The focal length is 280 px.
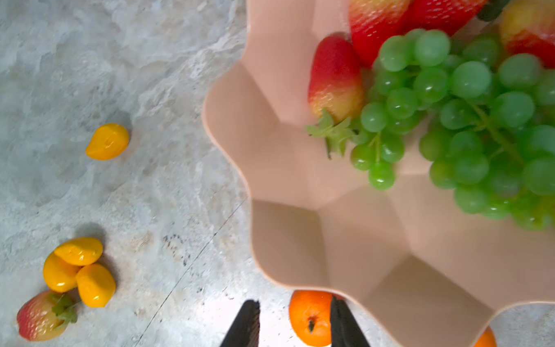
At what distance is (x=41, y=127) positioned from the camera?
30.1 centimetres

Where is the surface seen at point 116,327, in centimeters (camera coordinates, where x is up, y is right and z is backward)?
(-13.3, -14.9, -27.4)

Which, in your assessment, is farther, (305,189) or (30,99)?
(30,99)

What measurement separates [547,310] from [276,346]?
0.639 ft

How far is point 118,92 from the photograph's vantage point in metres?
0.276

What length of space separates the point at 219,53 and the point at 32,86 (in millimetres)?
217

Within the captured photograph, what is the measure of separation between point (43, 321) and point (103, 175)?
12.5 centimetres

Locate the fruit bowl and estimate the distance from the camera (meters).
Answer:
(377, 239), 0.188 meters

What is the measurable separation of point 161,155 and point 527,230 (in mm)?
277

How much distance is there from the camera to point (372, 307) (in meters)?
0.162

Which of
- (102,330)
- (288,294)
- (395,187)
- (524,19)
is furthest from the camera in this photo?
(102,330)

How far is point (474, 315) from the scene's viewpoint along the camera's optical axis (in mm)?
148

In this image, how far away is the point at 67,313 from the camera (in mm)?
264

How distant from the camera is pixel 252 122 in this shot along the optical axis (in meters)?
0.192

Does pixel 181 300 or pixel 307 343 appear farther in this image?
pixel 181 300

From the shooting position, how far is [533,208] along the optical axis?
0.141m

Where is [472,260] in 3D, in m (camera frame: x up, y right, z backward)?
(-0.049, 0.118, -0.164)

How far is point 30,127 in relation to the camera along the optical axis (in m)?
0.305
